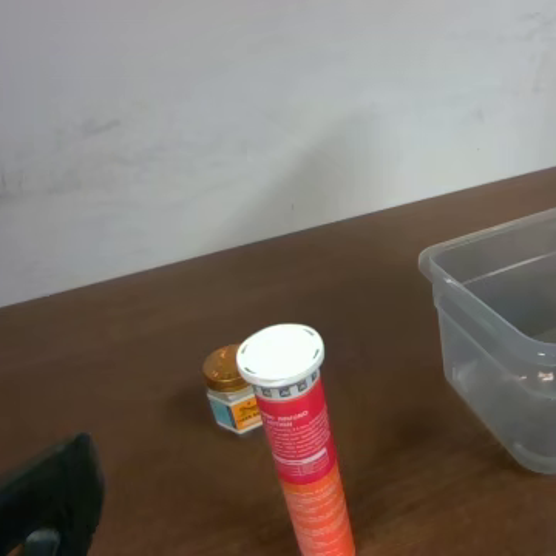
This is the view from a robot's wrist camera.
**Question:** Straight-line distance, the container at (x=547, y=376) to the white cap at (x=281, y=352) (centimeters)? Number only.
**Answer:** 13.7

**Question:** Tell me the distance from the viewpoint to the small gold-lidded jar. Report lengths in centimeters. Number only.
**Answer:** 33.1

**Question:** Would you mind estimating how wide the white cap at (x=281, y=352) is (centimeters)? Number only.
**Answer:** 3.3

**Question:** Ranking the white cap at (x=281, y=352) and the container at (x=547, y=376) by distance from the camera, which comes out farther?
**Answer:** container

